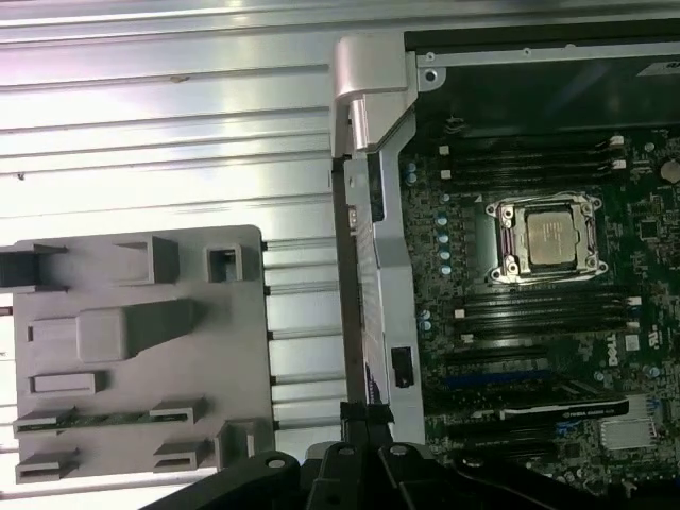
[request] how far point [130, 301] from the motherboard at pixel [468, 267]
(in mm) Use a full sentence.
[reply] Measured in 3D, the distance from point [130, 301] to the motherboard at pixel [468, 267] is 292 mm.
[request] Please verify whether the lens is less than 500 mm from the motherboard at pixel [468, 267].
[reply] Yes
[request] Checking: how far is point [549, 295] from my camera right now, in mm? Use a full sentence.
[reply] From the lens, point [549, 295] is about 359 mm away.
[request] Where along the depth axis is point [385, 191], counting from the camera, in mm? Use a full sentence.
[reply] The depth of point [385, 191] is 225 mm.
[request] What's the additional depth of point [31, 232] compared with point [602, 395], in mm? Use a full sentence.
[reply] The additional distance from the camera to point [31, 232], beyond point [602, 395], is 79 mm.
[request] How far is point [602, 395] to point [31, 232], in mm? Use a full sentence.
[reply] The direct distance between point [602, 395] and point [31, 232] works out to 483 mm.
[request] What distance is point [640, 488] from the camera at, in mm? Use a full sentence.
[reply] By my estimate, point [640, 488] is 353 mm from the camera.
[request] Could you check if point [130, 301] is closer to the camera than 200 mm?
[reply] No
